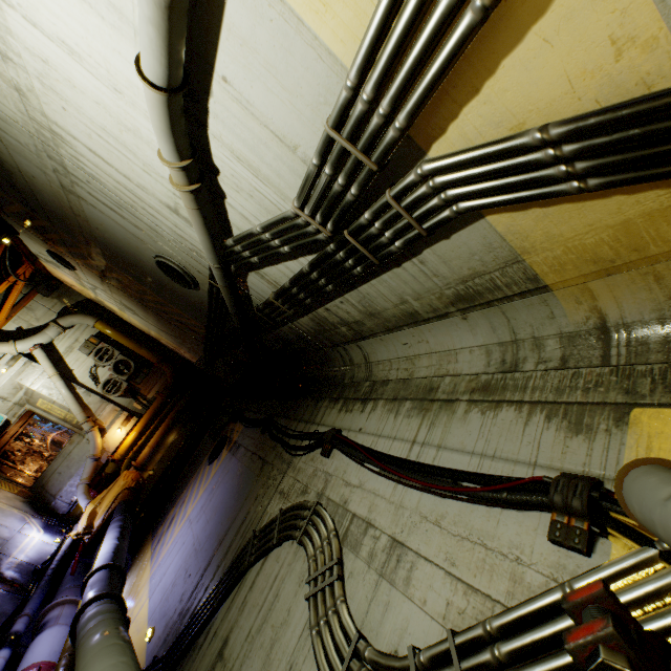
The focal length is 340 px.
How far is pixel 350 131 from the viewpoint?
6.49 ft

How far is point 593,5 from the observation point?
1257 mm

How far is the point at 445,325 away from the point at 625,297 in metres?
1.48

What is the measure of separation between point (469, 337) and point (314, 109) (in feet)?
7.65

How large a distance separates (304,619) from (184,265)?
5050 mm

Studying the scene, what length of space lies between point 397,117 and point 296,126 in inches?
32.9

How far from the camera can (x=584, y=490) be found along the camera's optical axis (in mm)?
1796

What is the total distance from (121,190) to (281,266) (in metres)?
2.42

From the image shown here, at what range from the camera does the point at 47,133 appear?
4.06 meters

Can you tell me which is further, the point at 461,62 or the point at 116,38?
the point at 116,38

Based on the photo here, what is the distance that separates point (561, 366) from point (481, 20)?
7.09 ft

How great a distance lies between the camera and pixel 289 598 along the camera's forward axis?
3322 mm

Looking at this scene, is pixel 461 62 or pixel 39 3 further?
pixel 39 3

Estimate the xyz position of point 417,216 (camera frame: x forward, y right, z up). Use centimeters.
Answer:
(231, 57, 82)

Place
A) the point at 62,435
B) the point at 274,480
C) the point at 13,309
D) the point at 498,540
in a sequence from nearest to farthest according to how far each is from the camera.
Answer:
1. the point at 498,540
2. the point at 274,480
3. the point at 13,309
4. the point at 62,435

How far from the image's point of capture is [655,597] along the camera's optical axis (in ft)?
4.63

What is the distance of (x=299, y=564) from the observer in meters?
3.52

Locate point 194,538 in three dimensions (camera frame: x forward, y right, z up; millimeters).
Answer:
(6539, -2748, -3954)

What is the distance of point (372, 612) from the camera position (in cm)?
250

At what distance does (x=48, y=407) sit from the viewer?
43.2 ft

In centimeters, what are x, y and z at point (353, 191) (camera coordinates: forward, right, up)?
(235, 13, 101)

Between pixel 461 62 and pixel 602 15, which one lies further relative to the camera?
pixel 461 62

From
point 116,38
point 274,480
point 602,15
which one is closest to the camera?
point 602,15
